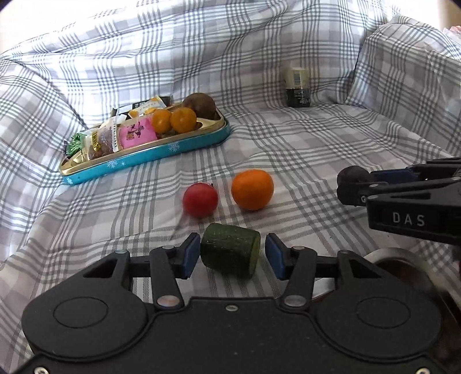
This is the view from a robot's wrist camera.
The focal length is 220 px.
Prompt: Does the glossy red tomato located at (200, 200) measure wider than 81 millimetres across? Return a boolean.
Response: false

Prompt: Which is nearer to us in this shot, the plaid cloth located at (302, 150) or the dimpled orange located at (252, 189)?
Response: dimpled orange

